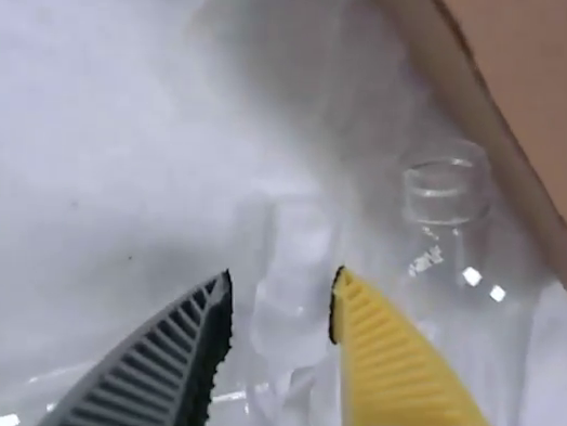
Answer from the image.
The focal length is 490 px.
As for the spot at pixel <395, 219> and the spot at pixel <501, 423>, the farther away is the spot at pixel <501, 423>.
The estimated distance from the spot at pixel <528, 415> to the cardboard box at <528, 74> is fourteen centimetres.
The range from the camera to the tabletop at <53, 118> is eleven centimetres.
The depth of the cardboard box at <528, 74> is twelve centimetres.
